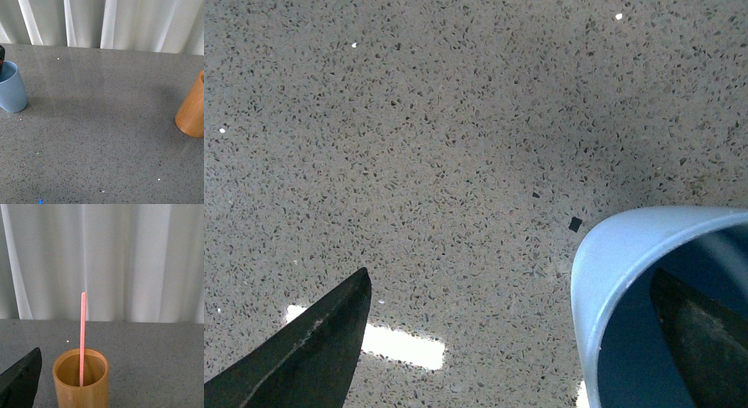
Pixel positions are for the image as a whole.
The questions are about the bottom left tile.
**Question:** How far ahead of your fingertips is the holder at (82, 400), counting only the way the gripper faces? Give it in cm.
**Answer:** 11.1 cm

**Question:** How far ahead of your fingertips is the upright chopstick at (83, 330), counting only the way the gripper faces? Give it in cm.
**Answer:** 19.6 cm

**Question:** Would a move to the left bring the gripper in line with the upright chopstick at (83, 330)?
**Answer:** yes

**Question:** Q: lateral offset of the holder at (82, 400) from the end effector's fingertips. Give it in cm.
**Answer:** left by 4.3 cm

